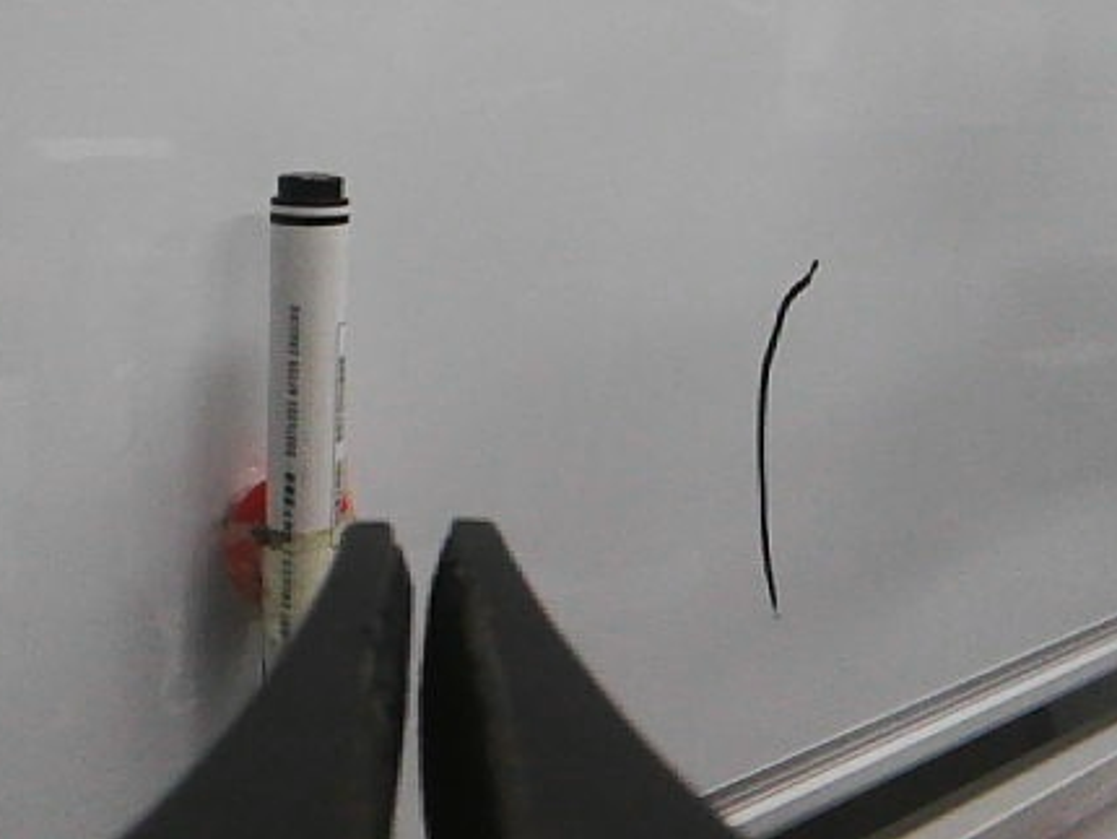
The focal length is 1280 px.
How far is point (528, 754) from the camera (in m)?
0.076
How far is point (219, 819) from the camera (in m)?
0.069
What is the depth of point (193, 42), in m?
0.253
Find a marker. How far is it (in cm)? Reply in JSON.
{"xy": [310, 203], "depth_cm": 23.9}
